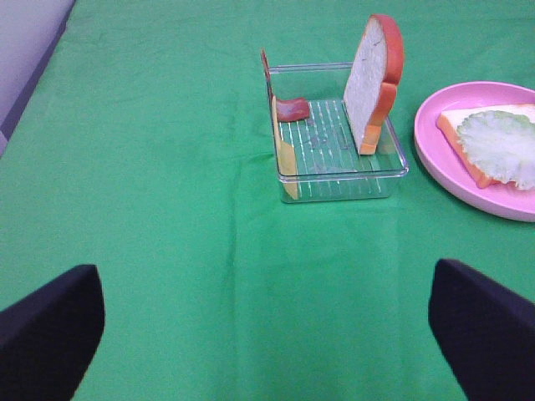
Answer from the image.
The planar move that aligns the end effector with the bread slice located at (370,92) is 118 mm to the right and 5 mm up.
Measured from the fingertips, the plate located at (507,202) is 404 mm away.
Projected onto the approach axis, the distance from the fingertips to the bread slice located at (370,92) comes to 346 mm.
